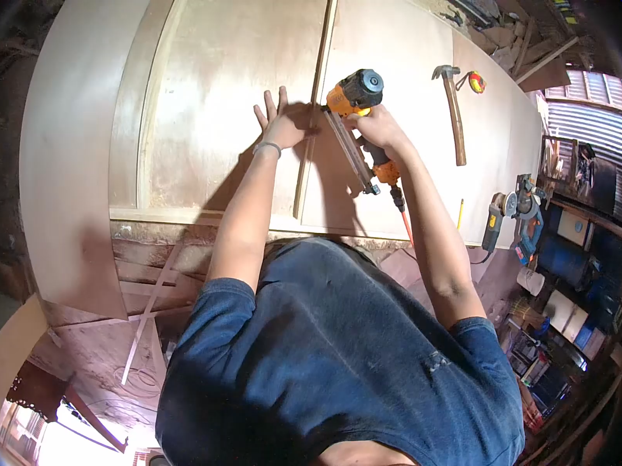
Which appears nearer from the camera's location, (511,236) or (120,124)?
(120,124)

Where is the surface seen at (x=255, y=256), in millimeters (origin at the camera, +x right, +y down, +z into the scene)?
(-81, 34, 342)

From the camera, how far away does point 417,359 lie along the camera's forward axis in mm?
216

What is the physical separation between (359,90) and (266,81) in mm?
297

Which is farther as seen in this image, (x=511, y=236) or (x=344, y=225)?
(x=511, y=236)

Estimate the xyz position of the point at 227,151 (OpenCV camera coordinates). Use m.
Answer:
(-0.198, -0.197, 0.527)

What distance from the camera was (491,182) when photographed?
2.451 ft

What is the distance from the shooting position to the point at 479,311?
0.875 ft

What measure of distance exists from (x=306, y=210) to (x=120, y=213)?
48.1 centimetres

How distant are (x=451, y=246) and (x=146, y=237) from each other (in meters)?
0.739

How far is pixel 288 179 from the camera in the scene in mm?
588

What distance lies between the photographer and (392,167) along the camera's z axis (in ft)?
1.315

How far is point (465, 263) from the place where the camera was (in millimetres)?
314

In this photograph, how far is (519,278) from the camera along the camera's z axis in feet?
6.834

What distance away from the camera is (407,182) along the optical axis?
0.348 meters

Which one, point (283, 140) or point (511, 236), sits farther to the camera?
point (511, 236)

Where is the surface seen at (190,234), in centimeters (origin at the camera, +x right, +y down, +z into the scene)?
(-34.2, 0.3, 62.2)

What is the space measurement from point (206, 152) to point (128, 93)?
292mm

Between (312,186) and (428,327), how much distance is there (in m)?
0.408

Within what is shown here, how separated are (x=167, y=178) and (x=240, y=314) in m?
0.431

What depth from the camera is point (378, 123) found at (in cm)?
34.0
